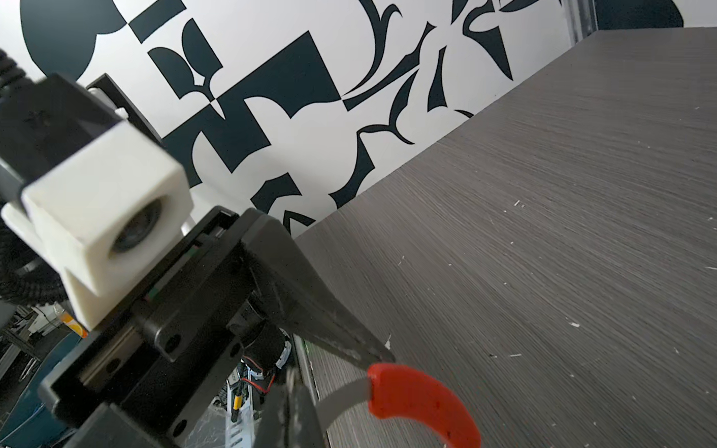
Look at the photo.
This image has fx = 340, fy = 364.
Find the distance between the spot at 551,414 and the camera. 32.0 centimetres
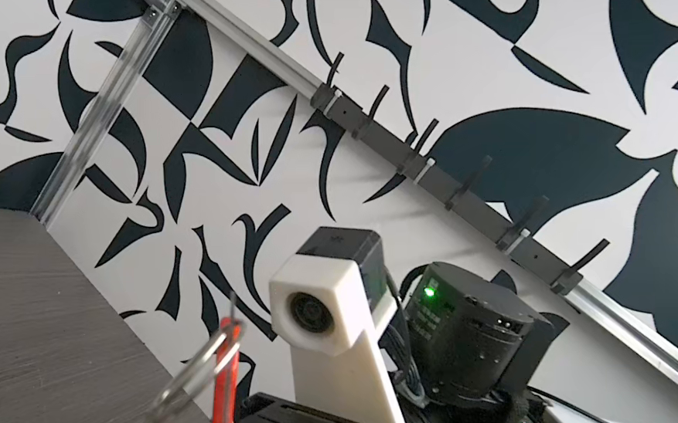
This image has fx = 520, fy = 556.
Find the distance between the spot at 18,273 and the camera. 65.5 centimetres
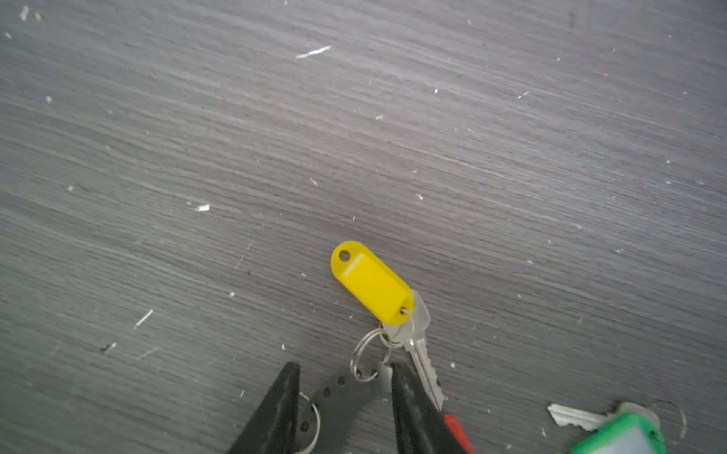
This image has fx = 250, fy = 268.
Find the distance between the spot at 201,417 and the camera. 11.6 centimetres
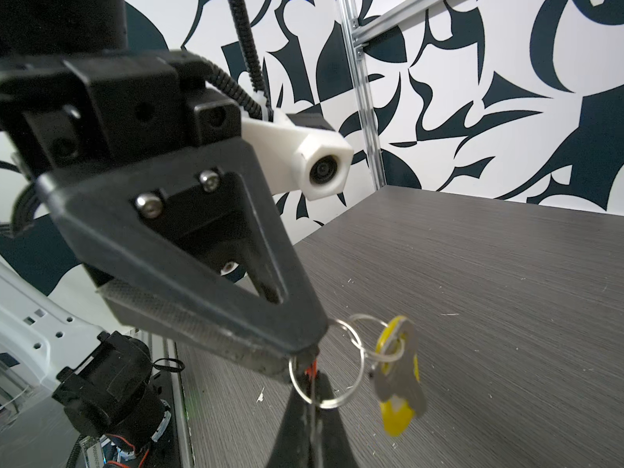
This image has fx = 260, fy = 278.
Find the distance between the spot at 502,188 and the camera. 60.5 centimetres
